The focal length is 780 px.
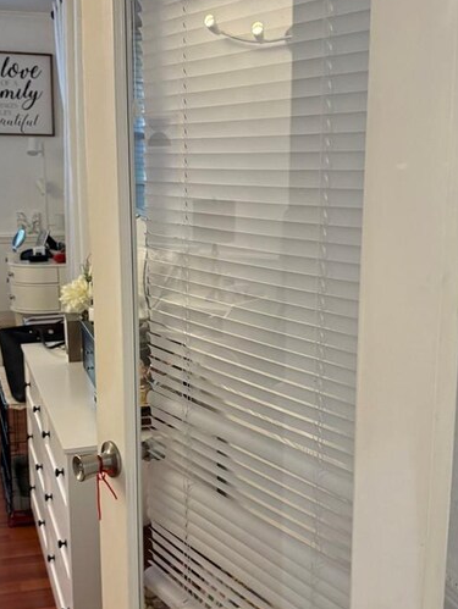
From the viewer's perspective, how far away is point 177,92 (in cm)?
108

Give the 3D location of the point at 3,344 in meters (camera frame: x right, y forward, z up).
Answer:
(-0.91, 3.14, -0.16)

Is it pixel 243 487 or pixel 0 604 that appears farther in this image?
pixel 0 604

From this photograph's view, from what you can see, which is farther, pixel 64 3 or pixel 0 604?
pixel 64 3

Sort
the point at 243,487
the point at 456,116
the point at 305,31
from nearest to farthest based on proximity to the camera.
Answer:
1. the point at 456,116
2. the point at 305,31
3. the point at 243,487

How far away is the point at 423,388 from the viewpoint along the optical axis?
67cm

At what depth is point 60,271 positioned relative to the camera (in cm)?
468

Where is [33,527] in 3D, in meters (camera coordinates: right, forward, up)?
(-0.79, 3.13, -0.91)

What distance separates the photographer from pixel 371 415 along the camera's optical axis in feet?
2.36

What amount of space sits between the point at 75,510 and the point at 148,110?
1.14 metres

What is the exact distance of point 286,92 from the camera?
0.88 meters

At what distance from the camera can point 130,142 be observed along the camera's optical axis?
3.77 ft

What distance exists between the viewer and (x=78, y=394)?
2.31 m

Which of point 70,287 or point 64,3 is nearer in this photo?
point 70,287

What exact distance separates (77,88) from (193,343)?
2867mm

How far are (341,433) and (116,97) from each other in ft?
1.98

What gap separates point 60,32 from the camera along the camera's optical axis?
4296mm

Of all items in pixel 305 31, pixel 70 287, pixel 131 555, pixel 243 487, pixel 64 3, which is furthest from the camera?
pixel 64 3

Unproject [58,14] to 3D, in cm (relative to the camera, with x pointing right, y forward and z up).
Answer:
(-96, 443, 164)

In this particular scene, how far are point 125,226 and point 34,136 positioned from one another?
4.60 metres

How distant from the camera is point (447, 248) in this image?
64cm

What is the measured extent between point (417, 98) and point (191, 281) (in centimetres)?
53

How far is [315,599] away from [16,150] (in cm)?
504
